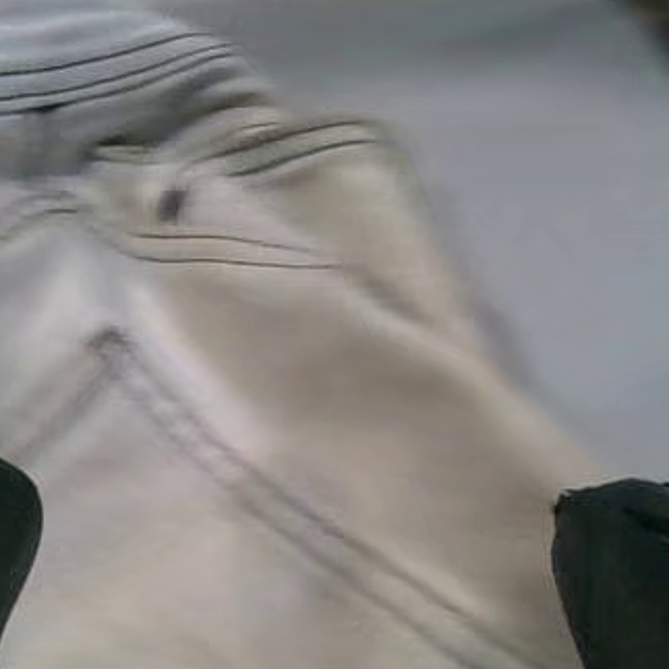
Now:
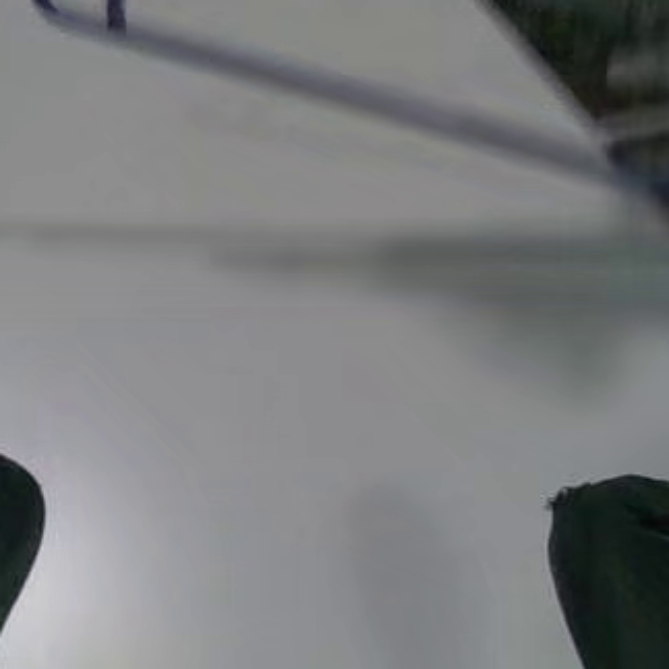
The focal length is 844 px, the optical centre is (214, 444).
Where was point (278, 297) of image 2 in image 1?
hidden
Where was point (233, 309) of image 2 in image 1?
hidden
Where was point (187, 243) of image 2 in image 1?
hidden
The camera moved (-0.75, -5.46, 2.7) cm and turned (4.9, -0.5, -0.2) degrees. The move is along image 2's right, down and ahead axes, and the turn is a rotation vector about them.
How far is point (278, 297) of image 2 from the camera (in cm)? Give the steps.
In image 1: hidden, so can't triangulate
Depth ≈ 29.3 cm
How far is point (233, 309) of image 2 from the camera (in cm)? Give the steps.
In image 1: hidden, so can't triangulate
Depth ≈ 29.4 cm
